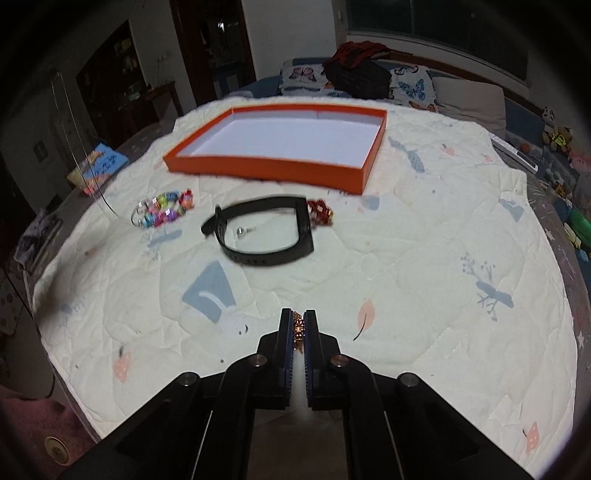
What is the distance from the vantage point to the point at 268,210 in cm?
20.6

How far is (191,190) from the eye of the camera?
258 millimetres

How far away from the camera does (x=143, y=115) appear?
2012mm

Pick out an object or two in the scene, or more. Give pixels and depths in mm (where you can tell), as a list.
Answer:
- multicoloured bead bracelet [163,212]
- shallow orange rectangular tray [266,170]: 225 mm
- cream quilted blanket [406,259]: 156 mm
- small copper-coloured chain trinket [298,325]
- black looped wristband [266,236]: 186 mm

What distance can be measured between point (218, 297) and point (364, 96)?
1649mm

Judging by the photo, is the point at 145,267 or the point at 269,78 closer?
the point at 145,267

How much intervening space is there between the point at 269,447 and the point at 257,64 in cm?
240.4

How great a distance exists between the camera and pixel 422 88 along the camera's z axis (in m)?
1.092

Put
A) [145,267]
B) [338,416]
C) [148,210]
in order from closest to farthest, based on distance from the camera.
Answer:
[338,416], [145,267], [148,210]

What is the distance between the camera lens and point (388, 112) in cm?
35.1

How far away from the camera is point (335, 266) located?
16.0cm

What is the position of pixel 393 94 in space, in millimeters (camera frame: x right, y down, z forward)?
(666, -1099, 1159)

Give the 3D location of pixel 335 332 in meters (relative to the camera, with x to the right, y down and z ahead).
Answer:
(0.024, 0.047, 0.131)

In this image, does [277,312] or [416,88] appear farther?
[416,88]

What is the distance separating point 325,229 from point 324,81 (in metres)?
1.707

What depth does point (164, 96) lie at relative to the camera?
6.497ft

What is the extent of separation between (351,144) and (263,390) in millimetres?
287

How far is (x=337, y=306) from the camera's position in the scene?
141 millimetres
